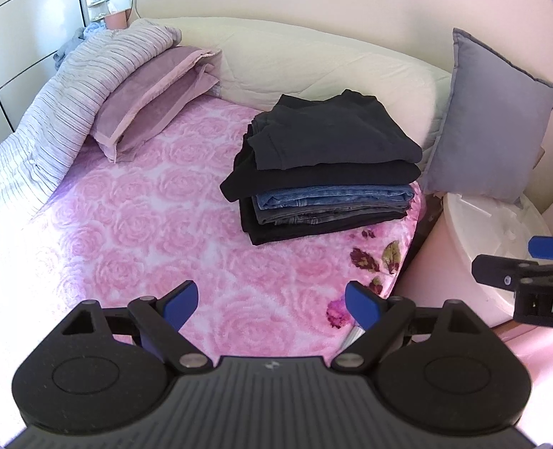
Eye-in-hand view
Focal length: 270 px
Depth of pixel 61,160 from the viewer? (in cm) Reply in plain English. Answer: It's roughly 52.3 cm from the lens.
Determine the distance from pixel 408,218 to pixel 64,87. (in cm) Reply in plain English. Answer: The distance is about 106.0 cm.
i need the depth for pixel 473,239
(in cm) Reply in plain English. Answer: Pixel 473,239 sits about 53.3 cm away.
